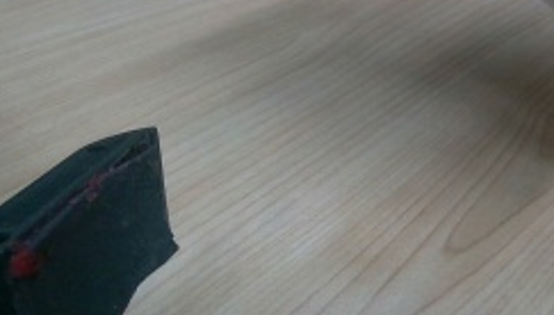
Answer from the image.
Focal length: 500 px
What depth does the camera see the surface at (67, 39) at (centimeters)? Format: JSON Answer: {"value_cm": 26.1}
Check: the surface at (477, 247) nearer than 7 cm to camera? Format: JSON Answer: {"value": false}
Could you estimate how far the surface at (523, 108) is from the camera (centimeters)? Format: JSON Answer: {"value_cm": 19.1}
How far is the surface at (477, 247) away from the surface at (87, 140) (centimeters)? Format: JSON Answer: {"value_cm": 14.8}
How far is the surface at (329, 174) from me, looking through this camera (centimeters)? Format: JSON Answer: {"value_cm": 17.5}
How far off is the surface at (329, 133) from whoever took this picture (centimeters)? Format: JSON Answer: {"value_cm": 19.1}
